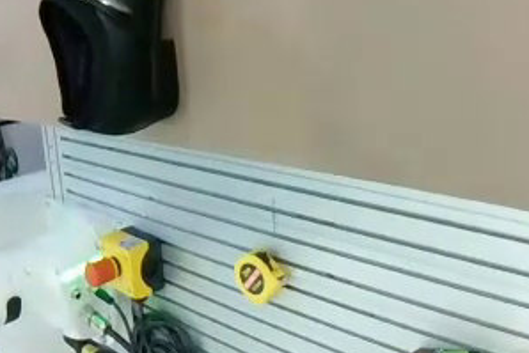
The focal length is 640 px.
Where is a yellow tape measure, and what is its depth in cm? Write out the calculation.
Pixel: (261, 274)
Opposite edges: (242, 258), (277, 294)
Size in the image = √((277 − 242)² + (294 − 258)²) = 50 px
Actual size ≈ 5.9 cm
Distance from the camera = focal length × actual size ÷ size in the image = 640 × 5.9 ÷ 50 = 75.5 cm
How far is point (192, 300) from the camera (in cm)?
87.9
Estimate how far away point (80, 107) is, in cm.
53.4
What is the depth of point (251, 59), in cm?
50.1
